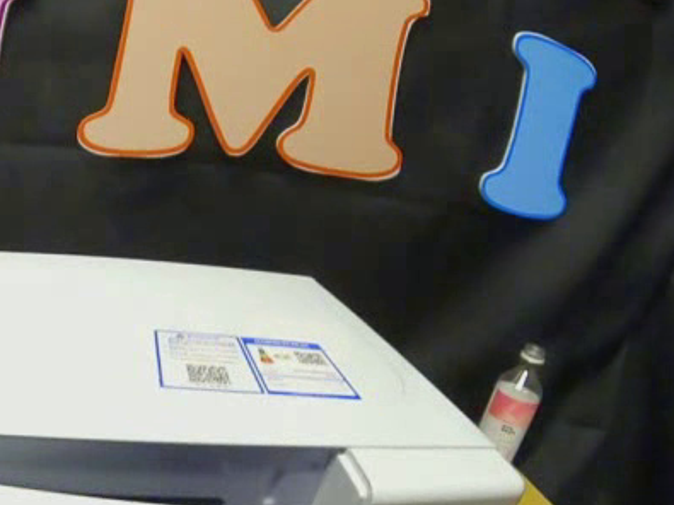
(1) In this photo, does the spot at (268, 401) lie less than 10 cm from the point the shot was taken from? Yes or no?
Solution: No.
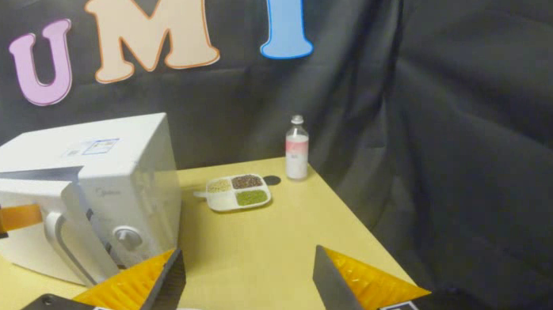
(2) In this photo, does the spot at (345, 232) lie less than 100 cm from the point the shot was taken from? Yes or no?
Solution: Yes.
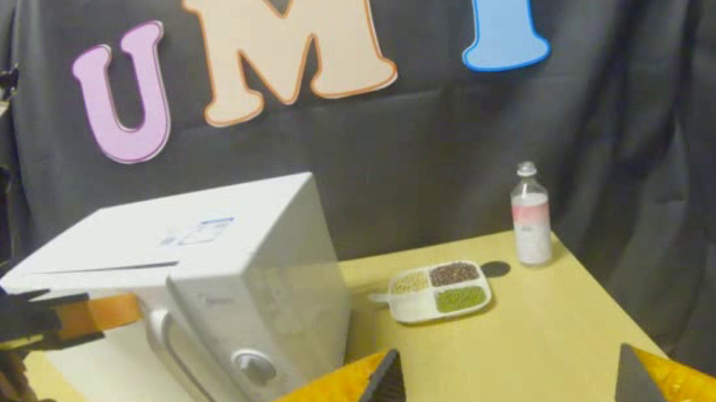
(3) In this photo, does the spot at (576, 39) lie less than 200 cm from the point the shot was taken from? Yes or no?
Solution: Yes.
